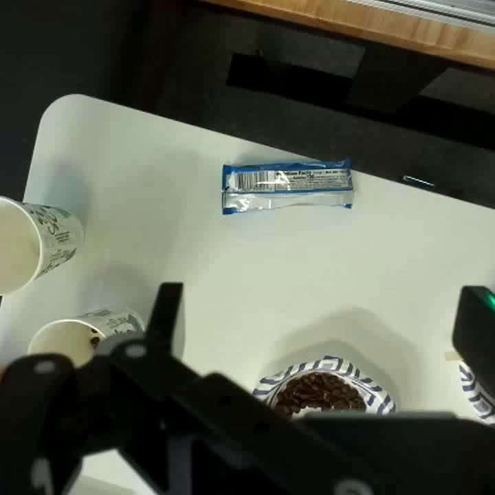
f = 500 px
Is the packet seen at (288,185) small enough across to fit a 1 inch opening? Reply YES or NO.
NO
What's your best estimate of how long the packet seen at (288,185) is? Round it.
approximately 5 inches
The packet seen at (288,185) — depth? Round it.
approximately 19 inches
